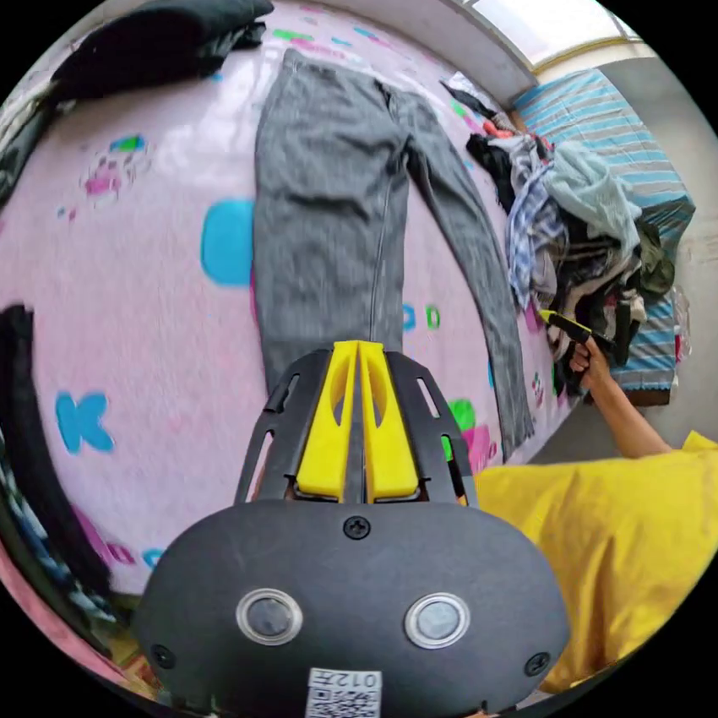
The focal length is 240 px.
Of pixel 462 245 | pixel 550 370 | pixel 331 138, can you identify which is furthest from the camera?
pixel 550 370

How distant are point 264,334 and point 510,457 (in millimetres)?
617

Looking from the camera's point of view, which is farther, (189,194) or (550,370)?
(550,370)

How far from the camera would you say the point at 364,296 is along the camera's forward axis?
11.97 inches

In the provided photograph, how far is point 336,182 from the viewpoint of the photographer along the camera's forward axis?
0.928 ft

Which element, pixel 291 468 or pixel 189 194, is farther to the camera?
pixel 189 194

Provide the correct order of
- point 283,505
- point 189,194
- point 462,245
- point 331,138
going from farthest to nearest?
1. point 462,245
2. point 331,138
3. point 189,194
4. point 283,505

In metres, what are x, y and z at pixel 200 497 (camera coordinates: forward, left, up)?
(0.206, 0.178, -0.161)

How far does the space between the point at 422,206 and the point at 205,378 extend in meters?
0.441

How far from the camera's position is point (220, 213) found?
0.221m

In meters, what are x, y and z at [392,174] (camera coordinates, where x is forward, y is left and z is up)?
(0.328, -0.060, 0.313)

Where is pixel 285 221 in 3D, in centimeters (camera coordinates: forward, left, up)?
(25.8, 9.2, 17.2)

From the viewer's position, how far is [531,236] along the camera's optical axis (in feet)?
1.670

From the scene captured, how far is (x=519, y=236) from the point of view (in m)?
0.506

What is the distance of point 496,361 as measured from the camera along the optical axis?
1.510 ft

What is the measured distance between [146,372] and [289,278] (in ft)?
0.641

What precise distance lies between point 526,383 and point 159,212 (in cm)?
82.9

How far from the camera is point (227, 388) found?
0.230 meters

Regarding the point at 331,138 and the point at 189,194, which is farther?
the point at 331,138

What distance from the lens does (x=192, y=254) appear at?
209mm

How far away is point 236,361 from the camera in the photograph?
0.235 meters

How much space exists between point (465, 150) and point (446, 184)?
0.326m

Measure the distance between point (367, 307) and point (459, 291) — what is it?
0.214 metres
